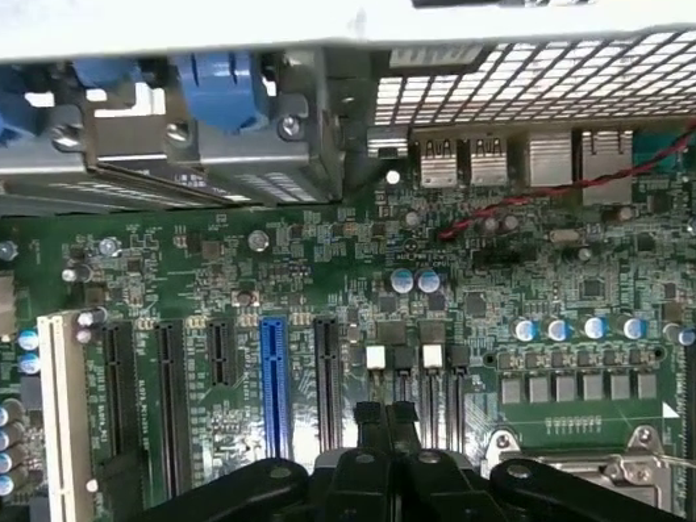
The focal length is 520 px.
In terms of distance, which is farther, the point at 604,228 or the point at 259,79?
the point at 604,228

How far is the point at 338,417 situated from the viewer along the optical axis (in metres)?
0.203

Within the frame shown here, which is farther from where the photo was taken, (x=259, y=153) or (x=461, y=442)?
(x=461, y=442)

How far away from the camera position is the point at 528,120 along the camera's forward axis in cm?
16.0

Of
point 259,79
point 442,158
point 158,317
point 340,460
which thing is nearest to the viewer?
point 259,79

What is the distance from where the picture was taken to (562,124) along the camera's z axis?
166mm

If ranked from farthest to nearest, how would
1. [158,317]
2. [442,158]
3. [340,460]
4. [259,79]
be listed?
1. [158,317]
2. [442,158]
3. [340,460]
4. [259,79]

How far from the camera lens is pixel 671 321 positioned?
198mm

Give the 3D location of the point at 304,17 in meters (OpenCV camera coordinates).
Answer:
(-0.004, -0.024, 0.051)

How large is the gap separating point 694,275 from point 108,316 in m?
0.231

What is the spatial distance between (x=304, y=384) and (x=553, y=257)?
0.359 feet

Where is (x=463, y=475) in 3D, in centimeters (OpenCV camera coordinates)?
(2.3, 4.3, 10.3)

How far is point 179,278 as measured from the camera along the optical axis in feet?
0.671

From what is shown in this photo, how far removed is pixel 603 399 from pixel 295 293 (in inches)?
4.97

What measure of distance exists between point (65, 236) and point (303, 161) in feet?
0.499

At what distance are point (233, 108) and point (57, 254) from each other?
15.7 centimetres

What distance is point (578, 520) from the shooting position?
0.087m

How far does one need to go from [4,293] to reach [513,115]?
196mm

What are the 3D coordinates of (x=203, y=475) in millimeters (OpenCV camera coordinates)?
(-58, 86, 207)

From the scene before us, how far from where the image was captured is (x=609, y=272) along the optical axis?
200mm

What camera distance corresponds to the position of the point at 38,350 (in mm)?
200

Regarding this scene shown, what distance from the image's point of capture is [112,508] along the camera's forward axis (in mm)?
186

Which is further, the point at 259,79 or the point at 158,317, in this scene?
the point at 158,317
